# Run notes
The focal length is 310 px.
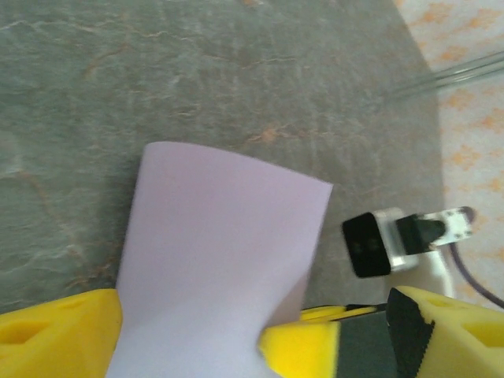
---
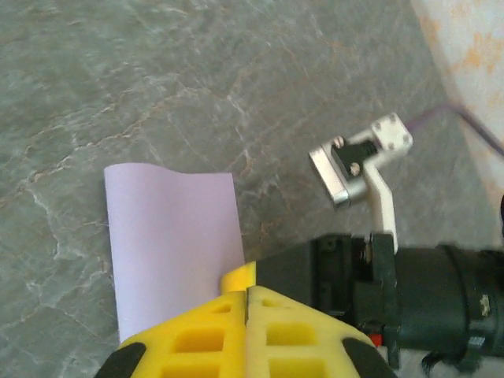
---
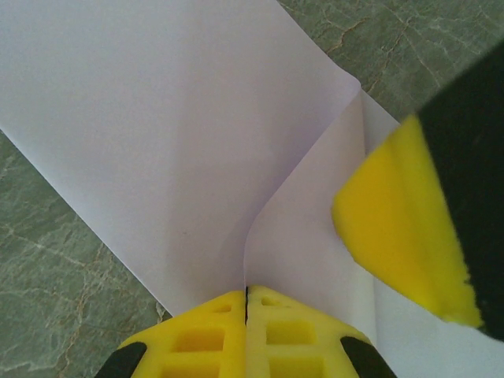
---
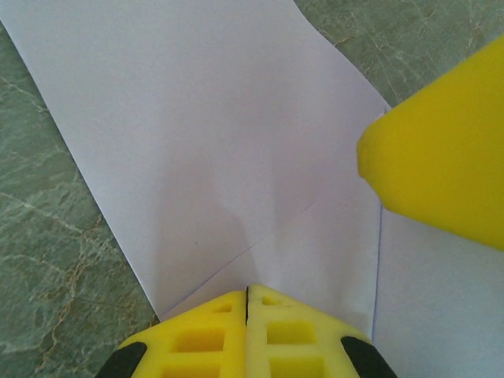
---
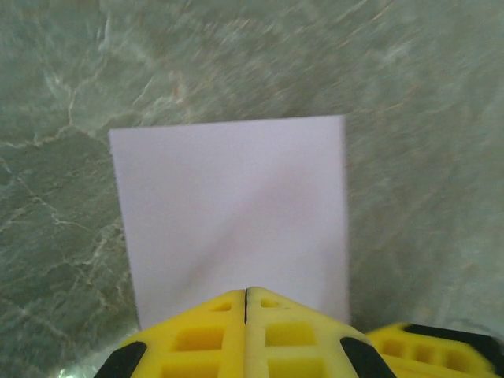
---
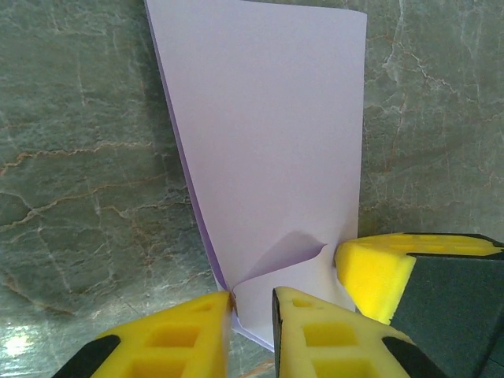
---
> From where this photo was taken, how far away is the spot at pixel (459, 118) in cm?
Roughly 18.2 centimeters
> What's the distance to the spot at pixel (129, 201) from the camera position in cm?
Roughly 10.1 centimeters
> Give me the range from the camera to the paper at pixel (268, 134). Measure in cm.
Roughly 12.1 centimeters
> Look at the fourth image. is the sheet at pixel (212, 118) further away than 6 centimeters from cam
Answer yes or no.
Yes
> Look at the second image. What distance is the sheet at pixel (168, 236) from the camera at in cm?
Roughly 19.2 centimeters
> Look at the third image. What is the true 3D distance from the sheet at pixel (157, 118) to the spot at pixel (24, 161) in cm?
Roughly 4.0 centimeters
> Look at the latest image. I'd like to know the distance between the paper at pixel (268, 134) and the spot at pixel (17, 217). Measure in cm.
Roughly 8.6 centimeters
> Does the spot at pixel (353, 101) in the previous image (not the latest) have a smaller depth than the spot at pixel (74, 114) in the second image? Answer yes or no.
Yes
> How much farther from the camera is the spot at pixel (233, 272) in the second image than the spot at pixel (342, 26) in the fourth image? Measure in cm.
5.6 centimeters
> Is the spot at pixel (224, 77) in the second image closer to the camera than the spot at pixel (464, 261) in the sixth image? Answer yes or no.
No
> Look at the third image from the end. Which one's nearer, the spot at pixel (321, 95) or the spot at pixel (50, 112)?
The spot at pixel (50, 112)
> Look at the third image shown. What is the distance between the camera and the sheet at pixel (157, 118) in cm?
Roughly 9.8 centimeters
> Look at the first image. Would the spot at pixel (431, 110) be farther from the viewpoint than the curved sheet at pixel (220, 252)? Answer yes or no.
Yes
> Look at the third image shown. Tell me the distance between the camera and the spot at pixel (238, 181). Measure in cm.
Roughly 10.0 centimeters
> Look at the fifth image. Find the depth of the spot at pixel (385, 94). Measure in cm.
Roughly 16.1 centimeters
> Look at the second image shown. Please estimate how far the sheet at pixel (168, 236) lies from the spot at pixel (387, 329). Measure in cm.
Roughly 12.8 centimeters
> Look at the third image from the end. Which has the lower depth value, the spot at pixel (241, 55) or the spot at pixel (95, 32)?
The spot at pixel (95, 32)
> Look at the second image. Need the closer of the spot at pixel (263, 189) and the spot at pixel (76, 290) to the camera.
The spot at pixel (76, 290)
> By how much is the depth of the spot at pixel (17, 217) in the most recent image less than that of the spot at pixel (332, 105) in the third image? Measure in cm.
2.2 centimeters
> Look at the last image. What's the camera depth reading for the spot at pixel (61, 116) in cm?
Roughly 8.8 centimeters
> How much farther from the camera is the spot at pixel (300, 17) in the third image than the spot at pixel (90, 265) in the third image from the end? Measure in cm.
3.5 centimeters
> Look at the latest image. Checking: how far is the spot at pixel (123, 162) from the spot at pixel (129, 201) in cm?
Roughly 1.3 centimeters
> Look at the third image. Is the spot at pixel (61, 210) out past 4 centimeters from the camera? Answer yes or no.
Yes
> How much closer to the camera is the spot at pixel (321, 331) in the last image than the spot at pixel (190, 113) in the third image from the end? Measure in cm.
2.4 centimeters
